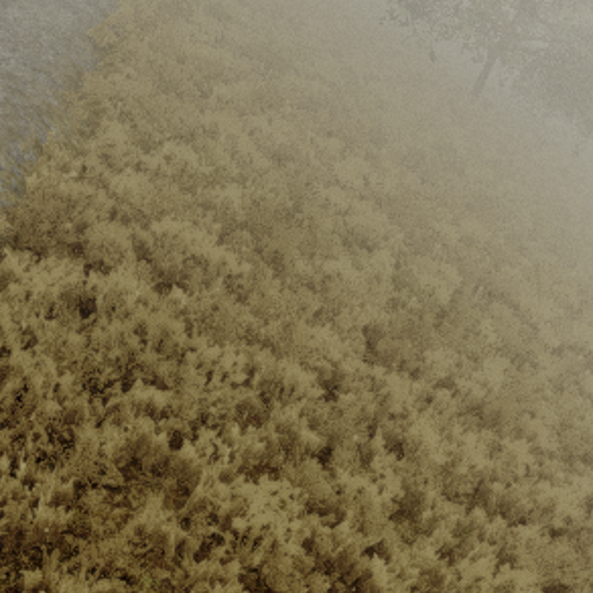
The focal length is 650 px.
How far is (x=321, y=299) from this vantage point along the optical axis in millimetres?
8259

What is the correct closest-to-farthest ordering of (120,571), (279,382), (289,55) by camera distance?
(120,571) < (279,382) < (289,55)

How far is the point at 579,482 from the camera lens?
750 centimetres

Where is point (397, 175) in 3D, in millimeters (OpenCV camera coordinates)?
(2157, -2398, 13854)

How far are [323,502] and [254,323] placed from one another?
7.79 feet

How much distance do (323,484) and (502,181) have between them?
15488 mm

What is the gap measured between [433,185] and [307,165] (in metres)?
4.54

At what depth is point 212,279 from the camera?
7.64 metres

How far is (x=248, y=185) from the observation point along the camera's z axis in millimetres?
10187

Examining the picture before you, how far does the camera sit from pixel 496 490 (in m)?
6.62

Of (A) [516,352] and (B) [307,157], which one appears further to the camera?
(B) [307,157]

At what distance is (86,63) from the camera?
35.7 ft

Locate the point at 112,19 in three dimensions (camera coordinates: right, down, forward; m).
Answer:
(-3.02, -4.62, 12.84)

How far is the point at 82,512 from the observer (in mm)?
4662

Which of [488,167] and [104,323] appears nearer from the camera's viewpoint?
[104,323]

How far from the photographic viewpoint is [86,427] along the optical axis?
466 cm

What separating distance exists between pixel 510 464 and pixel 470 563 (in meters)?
2.02

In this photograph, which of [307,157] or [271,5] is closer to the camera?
[307,157]

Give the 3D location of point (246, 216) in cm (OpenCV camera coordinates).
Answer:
(-57, -96, 887)

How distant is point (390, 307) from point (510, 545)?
170 inches

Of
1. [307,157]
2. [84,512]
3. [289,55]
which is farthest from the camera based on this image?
[289,55]

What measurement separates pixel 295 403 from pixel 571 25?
23.8 m

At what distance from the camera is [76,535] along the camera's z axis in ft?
14.8
